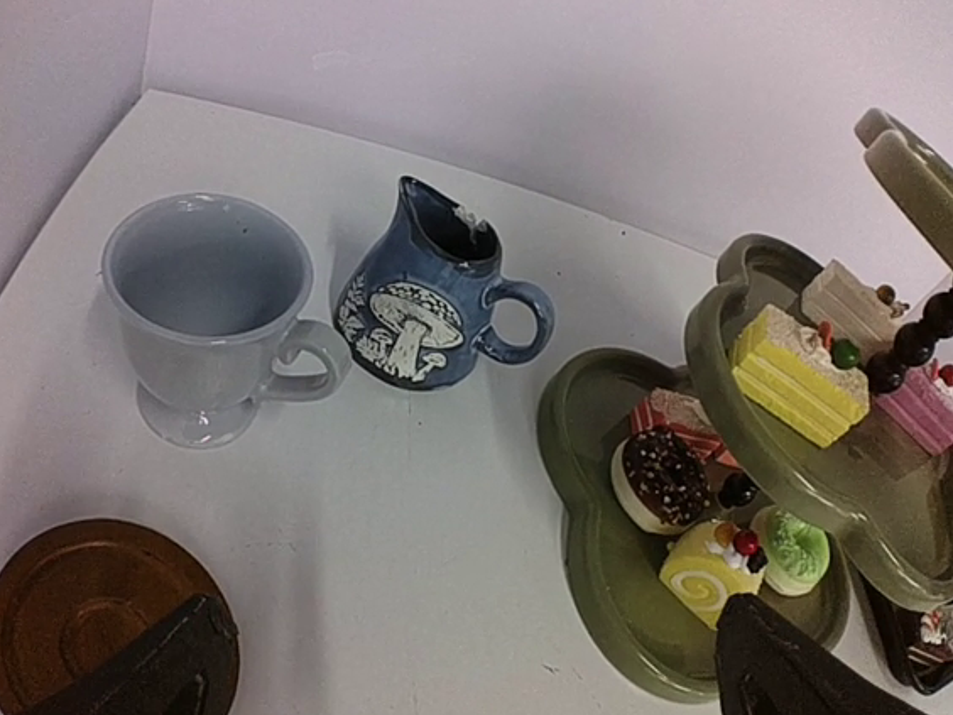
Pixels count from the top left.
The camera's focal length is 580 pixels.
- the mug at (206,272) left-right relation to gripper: left
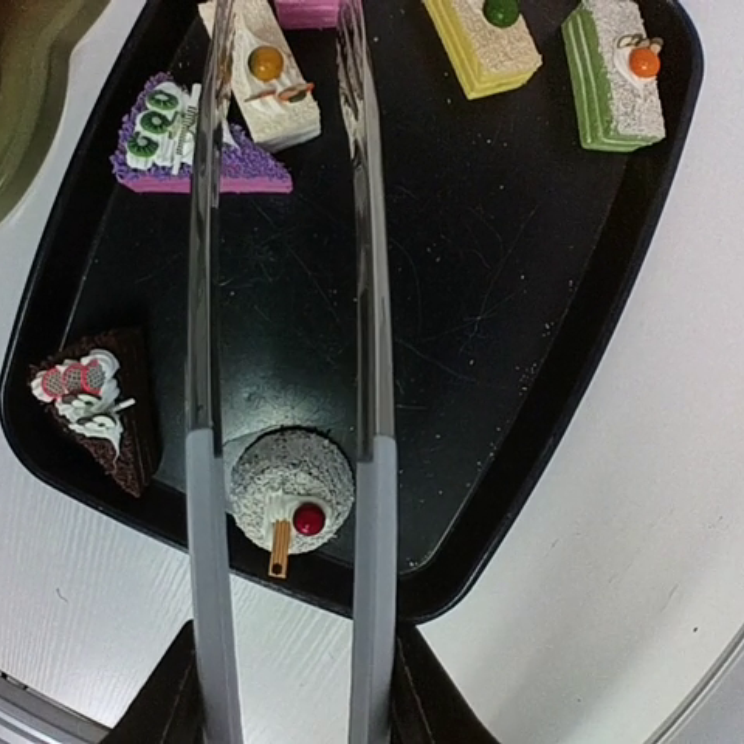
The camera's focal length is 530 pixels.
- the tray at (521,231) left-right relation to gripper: right
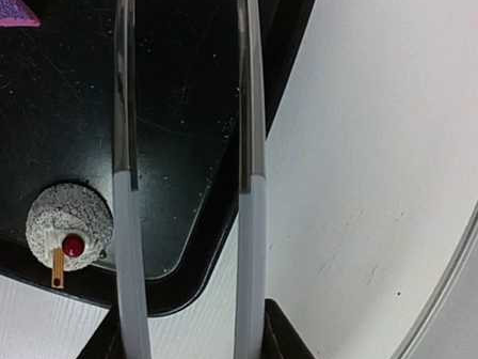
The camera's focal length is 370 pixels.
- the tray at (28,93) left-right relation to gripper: left
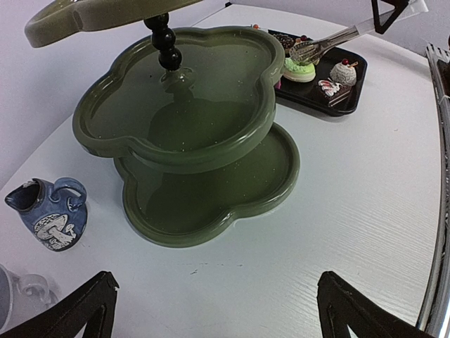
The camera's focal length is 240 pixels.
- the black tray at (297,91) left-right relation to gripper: right
